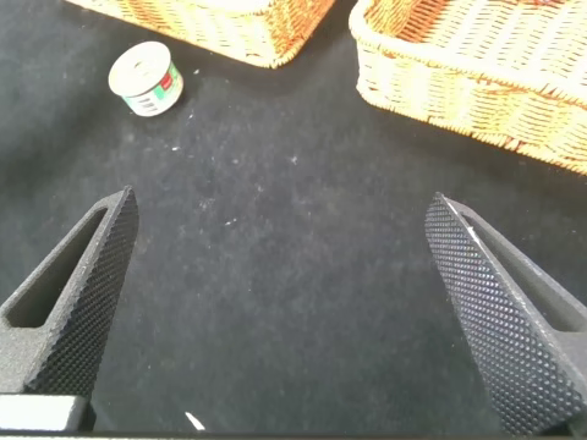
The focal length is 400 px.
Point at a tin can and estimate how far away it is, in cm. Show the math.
Position in the image: (144, 77)
Endpoints: (129, 49), (161, 113)
Apparent size = √((161 − 129)² + (113 − 49)²) = 72 px
Actual size ≈ 7.2 cm
Depth = focal length × actual size / apparent size = 400 × 7.2 / 72 = 40.0 cm
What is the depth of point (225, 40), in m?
0.380
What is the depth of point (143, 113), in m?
0.401
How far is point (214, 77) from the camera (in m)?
0.397
